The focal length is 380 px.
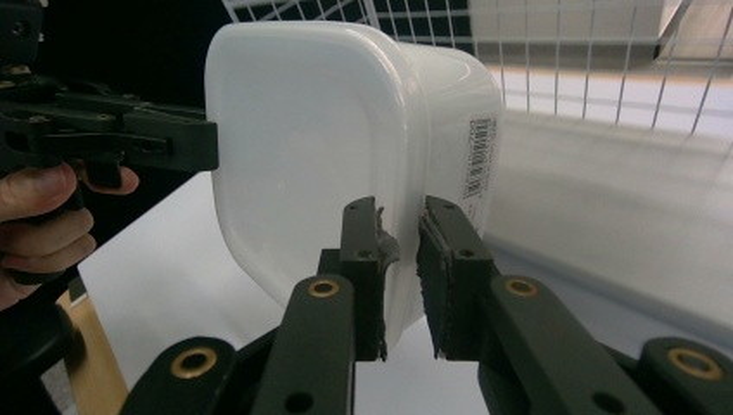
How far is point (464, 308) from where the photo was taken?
75 mm

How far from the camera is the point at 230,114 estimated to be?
18.5 centimetres

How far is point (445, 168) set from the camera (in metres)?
0.12

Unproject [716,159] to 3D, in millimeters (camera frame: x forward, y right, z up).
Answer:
(256, 241, 33)

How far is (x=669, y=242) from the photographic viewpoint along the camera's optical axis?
22.6 cm

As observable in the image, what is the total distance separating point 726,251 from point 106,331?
49.0 cm

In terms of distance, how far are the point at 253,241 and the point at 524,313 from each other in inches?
6.27

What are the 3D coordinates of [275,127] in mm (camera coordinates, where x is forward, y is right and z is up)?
(164, -39, 36)

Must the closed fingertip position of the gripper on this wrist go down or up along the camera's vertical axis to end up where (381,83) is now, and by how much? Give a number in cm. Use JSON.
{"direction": "up", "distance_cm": 4.1}

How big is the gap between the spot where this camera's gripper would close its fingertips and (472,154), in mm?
45

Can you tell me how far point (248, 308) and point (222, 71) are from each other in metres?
0.21

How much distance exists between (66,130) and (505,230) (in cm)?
26.9

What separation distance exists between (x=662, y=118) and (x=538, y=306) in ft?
1.10

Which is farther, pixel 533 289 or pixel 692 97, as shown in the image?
pixel 692 97

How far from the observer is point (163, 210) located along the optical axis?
1.588ft

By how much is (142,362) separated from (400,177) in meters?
0.33

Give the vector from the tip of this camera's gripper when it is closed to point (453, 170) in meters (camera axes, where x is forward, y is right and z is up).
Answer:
(0.012, 0.020, 0.021)

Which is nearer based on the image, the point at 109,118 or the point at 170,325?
the point at 109,118

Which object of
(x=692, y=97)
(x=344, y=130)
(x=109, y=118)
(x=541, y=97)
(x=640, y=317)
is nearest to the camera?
(x=344, y=130)

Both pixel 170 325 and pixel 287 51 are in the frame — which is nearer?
pixel 287 51

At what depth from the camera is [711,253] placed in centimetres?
21.4

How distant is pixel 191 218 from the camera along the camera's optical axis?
1.478 ft

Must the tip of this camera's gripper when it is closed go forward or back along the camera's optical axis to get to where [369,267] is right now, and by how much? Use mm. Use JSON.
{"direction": "back", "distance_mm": 39}

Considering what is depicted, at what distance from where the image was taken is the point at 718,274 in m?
0.20

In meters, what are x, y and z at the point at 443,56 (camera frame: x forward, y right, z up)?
(0.127, 0.027, 0.052)

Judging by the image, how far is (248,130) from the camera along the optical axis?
179 mm

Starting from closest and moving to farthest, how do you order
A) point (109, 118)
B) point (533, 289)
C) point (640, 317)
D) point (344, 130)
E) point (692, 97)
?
point (533, 289) → point (344, 130) → point (109, 118) → point (640, 317) → point (692, 97)
